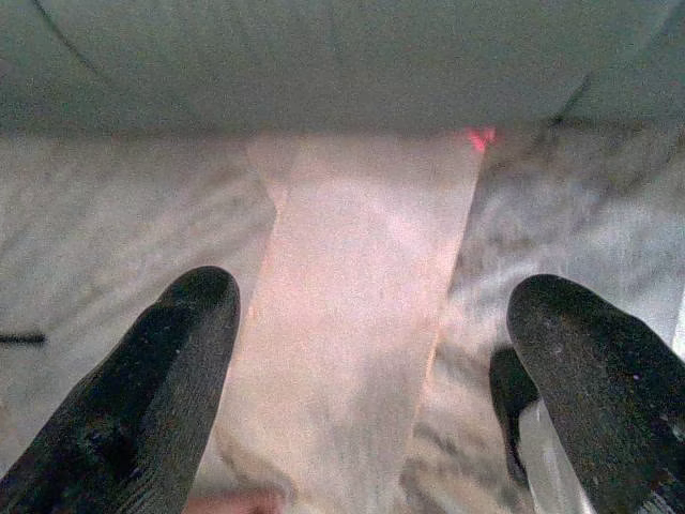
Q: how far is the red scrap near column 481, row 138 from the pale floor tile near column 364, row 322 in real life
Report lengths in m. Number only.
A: 0.343
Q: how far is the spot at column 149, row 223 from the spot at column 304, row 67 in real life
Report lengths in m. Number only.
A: 0.526
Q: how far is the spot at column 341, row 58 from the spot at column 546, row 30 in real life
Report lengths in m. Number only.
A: 0.179
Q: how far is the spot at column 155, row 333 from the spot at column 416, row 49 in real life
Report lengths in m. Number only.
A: 0.390
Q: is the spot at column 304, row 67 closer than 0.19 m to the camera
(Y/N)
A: N
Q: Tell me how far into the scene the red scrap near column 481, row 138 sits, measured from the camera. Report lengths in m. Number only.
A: 0.687
